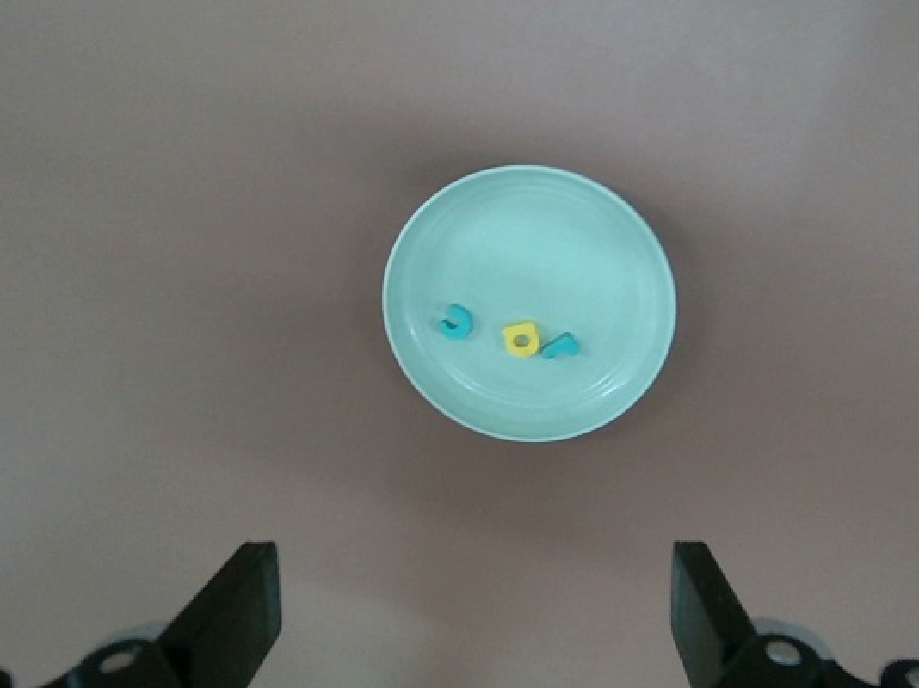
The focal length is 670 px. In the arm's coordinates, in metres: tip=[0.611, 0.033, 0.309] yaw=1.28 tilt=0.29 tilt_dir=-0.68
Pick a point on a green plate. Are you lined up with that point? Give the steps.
Green plate: pixel (536, 245)
Spot straight below the gripper: (554, 236)
Gap right in the picture ≈ -0.013 m
Gap up in the picture ≈ -0.007 m
Picture right, in the arm's axes = (cos(yaw), sin(yaw)) = (cos(1.28), sin(1.28)) = (0.287, 0.958)
Picture up, in the arm's axes = (-sin(yaw), cos(yaw)) = (-0.958, 0.287)
Move = gap right × picture right + gap up × picture up = -0.013 × (0.287, 0.958) + (-0.007) × (-0.958, 0.287) = (0.003, -0.014) m
Goal = tip + move = (0.611, 0.033) + (0.003, -0.014) = (0.614, 0.019) m
Distance to move = √(0.003² + (-0.014)²) = 0.014 m
Lined up (within 0.02 m)? 0.014 < 0.02, so yes
